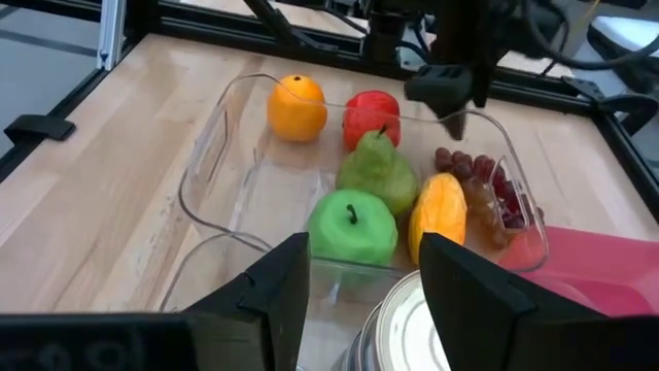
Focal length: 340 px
Could you tell me the side and height adjustment to line the gripper up with the can at <413, 330>? [cm]

2.9 to the right / 6.8 down

How close are the fingertips to the pear at <378, 176>, distance-wise? [cm]

19.1

What's the remaining forward stroke to the can at <413, 330>? [cm]

3.3

Which way to the mango at <436, 215> from the tool tip, left or right?

right

depth of the mango at <436, 215>
[cm]

29.6

